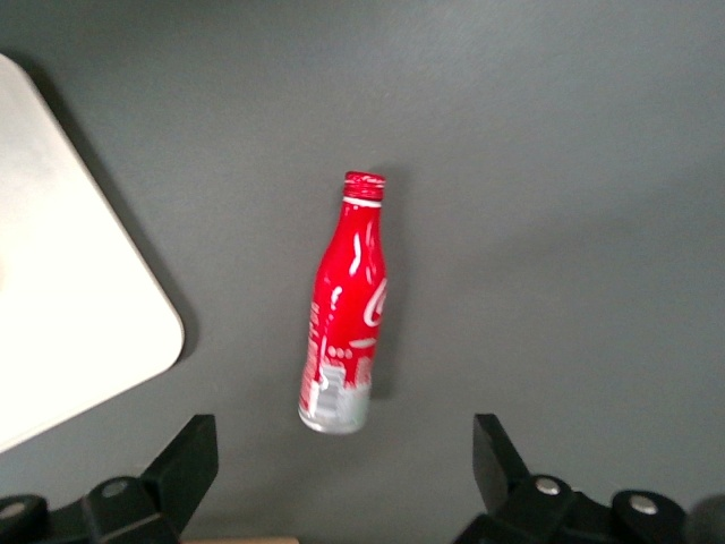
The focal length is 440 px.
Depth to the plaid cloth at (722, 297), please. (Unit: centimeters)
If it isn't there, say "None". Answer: None
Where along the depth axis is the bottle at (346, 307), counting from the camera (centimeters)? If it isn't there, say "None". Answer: 29.4 centimeters
